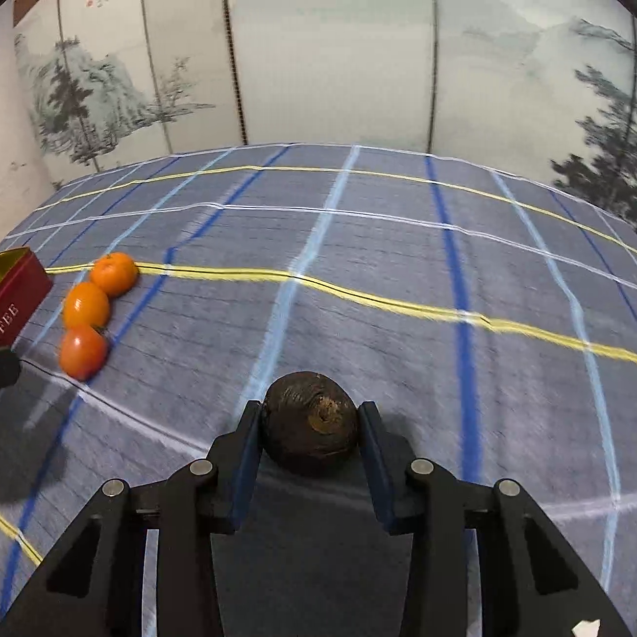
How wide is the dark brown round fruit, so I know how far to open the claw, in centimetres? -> Close to 3.4 cm.
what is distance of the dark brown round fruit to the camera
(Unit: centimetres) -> It's roughly 9.8 cm from the lens.
